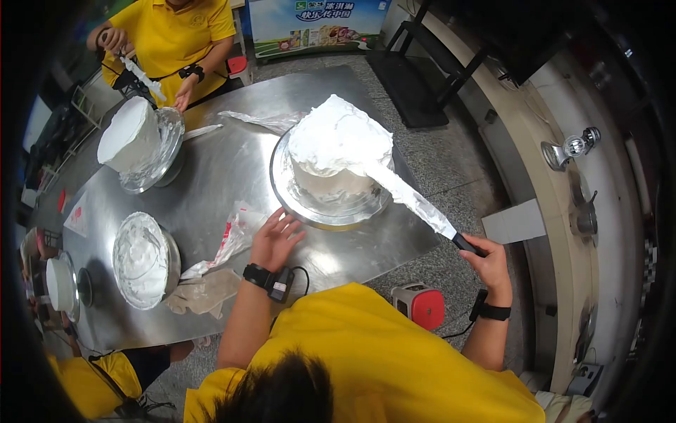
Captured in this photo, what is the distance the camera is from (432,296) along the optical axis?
1.054m

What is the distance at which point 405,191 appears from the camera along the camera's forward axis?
1.186ft

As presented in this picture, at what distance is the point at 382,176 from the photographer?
367 millimetres

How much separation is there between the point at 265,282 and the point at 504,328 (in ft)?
1.491

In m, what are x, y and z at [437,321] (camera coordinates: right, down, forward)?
(0.536, 0.609, 1.051)

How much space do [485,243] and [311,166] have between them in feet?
1.093

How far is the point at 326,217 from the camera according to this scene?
17.77 inches

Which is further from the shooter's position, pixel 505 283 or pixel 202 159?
pixel 202 159

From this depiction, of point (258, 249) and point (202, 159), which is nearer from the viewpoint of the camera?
point (258, 249)

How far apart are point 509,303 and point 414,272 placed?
1.106 metres

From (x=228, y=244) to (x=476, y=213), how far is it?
1710 millimetres

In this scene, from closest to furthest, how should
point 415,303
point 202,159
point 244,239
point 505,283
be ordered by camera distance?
1. point 505,283
2. point 244,239
3. point 202,159
4. point 415,303

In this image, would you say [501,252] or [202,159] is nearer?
[501,252]

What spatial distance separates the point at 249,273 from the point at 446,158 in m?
1.687

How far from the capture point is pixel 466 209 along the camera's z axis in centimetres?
152.3

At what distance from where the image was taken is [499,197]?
1.616 metres

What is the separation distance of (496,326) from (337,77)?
0.891 metres

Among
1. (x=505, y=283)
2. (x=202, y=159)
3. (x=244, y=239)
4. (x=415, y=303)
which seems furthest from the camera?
(x=415, y=303)

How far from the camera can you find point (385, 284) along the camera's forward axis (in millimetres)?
1331

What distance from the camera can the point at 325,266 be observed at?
560 mm

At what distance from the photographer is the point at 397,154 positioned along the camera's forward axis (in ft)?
2.192

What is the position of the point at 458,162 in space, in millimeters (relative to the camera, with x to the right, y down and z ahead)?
(958, -442, 1593)

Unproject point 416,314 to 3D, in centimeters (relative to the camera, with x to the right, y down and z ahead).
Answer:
(40.2, 55.4, 106.5)
